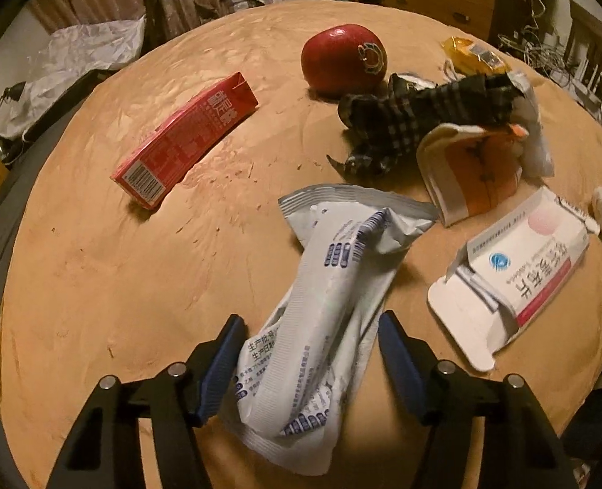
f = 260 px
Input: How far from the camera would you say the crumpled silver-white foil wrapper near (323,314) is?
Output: around 3.2 inches
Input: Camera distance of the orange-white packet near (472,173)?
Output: around 4.4 inches
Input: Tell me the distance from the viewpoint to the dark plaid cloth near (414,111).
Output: around 4.1 inches
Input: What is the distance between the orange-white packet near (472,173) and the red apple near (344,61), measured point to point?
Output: around 4.6 inches
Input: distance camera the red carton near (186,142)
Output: around 6.1 inches
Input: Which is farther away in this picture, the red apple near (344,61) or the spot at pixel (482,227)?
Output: the red apple near (344,61)
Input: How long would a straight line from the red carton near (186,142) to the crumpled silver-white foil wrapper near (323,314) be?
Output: around 5.9 inches
